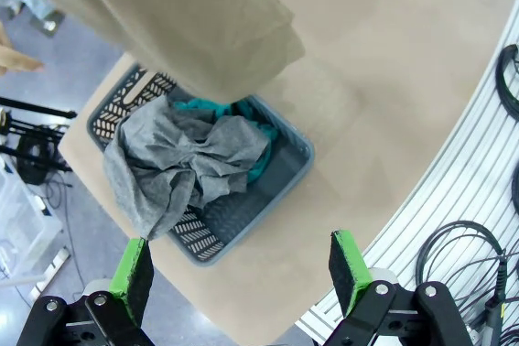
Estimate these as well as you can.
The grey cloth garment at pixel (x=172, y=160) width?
Around 21.5 centimetres, I'd say.
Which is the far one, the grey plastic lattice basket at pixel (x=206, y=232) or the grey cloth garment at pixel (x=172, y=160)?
That would be the grey plastic lattice basket.
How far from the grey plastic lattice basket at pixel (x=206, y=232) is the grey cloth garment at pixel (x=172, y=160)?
About 15.5 centimetres, straight-line.
